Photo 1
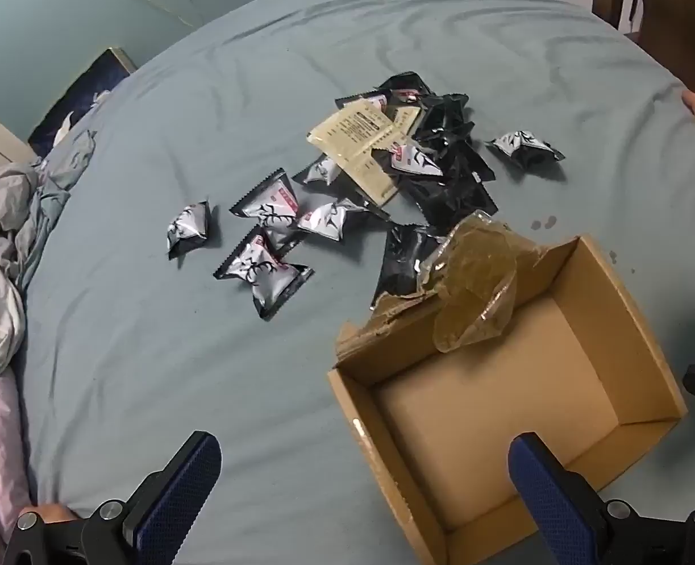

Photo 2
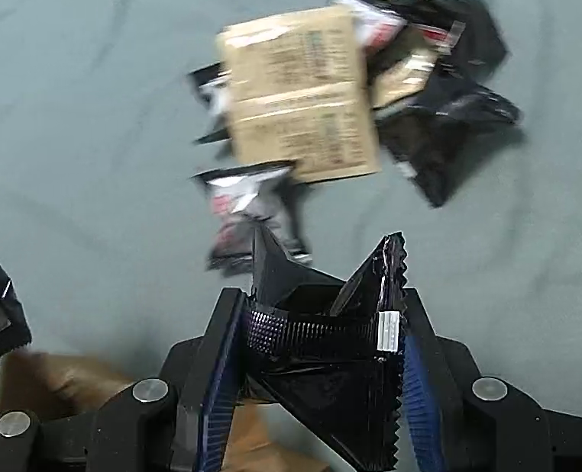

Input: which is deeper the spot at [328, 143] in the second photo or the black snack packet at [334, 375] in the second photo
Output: spot at [328, 143] in the second photo
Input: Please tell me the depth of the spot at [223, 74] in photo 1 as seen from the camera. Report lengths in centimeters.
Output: 51.3
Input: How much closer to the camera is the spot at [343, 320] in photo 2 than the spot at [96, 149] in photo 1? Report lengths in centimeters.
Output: 46.6
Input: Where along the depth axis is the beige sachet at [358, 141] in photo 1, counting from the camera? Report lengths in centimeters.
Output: 31.4
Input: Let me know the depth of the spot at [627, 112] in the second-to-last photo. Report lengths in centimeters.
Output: 29.6
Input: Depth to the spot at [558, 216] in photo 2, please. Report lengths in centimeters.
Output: 19.9
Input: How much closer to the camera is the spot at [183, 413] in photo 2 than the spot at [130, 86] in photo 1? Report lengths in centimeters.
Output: 59.8
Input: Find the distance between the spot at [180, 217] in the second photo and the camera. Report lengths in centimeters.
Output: 28.2
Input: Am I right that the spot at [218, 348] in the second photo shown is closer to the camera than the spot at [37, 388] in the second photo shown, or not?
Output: Yes.
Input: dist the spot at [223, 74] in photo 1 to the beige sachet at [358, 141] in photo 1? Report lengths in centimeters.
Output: 38.6
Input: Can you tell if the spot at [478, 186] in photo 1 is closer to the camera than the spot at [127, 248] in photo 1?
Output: Yes.
